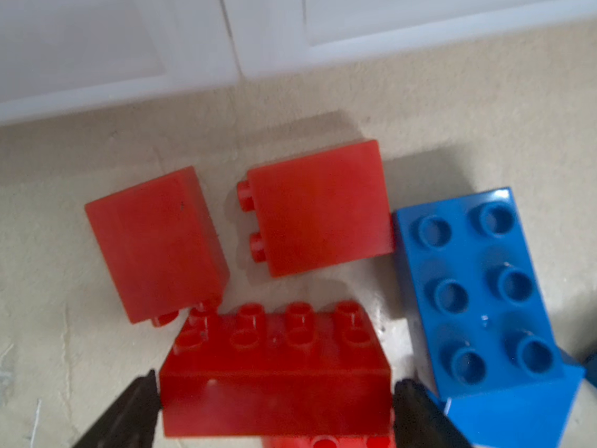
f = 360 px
If the robot grabbed the red studded plastic brick seen at 291,372 when it meant to grab the blue brick seen at 481,334, did it err to the right or left? Answer in JSON. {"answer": "left"}
Suppose the blue brick seen at 481,334 stays put and the red studded plastic brick seen at 291,372 is blown away from it. Would the red studded plastic brick seen at 291,372 drift to the right in the photo? Answer in JSON. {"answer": "no"}
